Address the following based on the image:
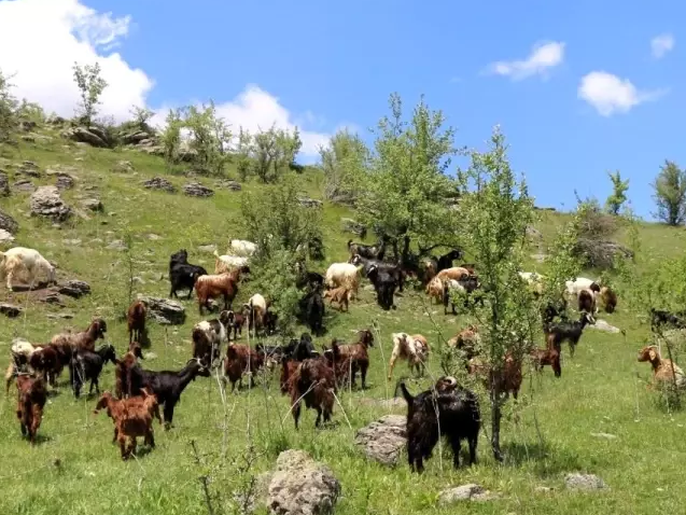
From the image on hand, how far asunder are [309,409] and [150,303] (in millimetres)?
11141

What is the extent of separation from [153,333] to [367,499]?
1812cm

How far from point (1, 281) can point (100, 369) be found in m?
10.0

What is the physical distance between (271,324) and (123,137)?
5003 centimetres

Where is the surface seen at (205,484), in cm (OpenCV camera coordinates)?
(-150, 250, 967)

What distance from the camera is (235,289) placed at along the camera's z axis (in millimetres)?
32717

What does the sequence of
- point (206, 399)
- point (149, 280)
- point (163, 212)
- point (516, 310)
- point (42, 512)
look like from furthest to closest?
point (163, 212), point (149, 280), point (206, 399), point (516, 310), point (42, 512)

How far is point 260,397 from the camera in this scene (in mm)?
22563

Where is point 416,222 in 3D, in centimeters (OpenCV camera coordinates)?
(353, -166, 4108)

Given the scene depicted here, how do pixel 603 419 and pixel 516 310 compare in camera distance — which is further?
pixel 603 419

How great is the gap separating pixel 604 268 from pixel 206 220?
21.4m

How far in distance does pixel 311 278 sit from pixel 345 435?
17.2 metres

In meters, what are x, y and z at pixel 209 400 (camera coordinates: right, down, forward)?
(-3.13, 3.39, 20.86)

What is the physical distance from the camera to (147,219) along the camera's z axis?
4169cm

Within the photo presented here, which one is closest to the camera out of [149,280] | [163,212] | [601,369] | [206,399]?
[206,399]

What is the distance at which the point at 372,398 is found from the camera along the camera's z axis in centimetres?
2142

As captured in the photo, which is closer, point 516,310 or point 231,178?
point 516,310

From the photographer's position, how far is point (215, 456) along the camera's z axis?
39.0 feet

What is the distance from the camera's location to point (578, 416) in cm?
1920

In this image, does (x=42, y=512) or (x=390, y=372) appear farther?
(x=390, y=372)

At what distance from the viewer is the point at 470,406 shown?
1482cm

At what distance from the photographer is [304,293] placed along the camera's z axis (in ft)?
93.7

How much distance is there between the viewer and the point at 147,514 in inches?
463
